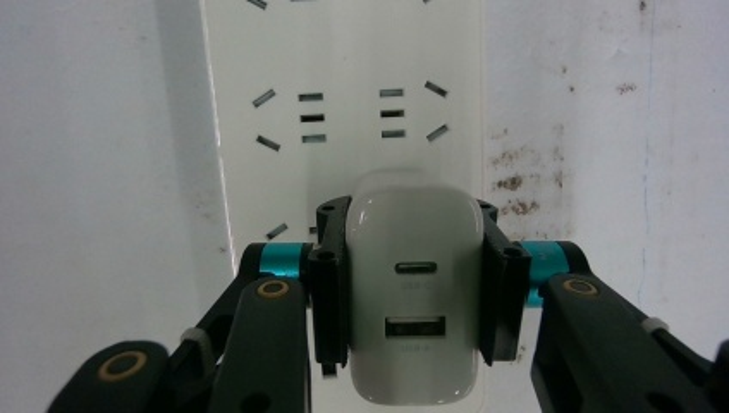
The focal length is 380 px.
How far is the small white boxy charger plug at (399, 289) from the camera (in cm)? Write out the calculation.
Actual size ~ 2.8 cm
Opposite edges: (351, 289), (477, 289)
Size in pixels = 477 - 351 = 126 px
Depth = focal length * actual size / size in pixels = 380 * 2.8 / 126 = 8.4 cm
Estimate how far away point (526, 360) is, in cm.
16.7
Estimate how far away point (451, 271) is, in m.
0.08
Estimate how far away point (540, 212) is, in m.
0.16
